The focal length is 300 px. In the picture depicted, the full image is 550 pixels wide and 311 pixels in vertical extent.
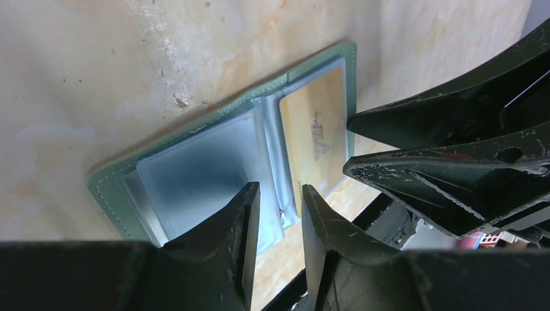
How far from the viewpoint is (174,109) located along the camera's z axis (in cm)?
12.2

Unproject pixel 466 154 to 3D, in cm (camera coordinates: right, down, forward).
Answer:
(9.5, 0.0, 14.4)

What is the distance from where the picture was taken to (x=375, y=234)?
1.099ft

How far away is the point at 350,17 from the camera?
17.6cm

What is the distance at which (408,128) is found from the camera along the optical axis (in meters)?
0.19

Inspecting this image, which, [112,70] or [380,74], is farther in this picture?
[380,74]

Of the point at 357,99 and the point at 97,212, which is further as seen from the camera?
the point at 357,99

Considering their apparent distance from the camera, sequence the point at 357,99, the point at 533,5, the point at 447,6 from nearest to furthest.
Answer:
the point at 357,99, the point at 447,6, the point at 533,5

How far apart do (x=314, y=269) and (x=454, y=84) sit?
147mm

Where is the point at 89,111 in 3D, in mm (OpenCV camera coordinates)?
(-64, -15, 101)

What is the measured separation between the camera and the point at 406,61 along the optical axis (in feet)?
0.80

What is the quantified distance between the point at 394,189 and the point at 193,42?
0.454 ft

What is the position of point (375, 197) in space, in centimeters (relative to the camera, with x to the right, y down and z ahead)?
(10.2, 4.3, 30.0)

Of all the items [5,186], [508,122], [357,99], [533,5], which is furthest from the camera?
[533,5]

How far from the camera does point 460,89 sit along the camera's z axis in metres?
0.17

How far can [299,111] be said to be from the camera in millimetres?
163

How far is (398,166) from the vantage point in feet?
0.54

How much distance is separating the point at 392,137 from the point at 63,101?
180 millimetres

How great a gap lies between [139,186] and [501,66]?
0.633ft

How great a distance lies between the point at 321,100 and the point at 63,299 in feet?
0.52

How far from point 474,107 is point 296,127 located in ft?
0.35

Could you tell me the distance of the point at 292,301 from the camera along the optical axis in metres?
0.26

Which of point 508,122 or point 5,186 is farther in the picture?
point 508,122
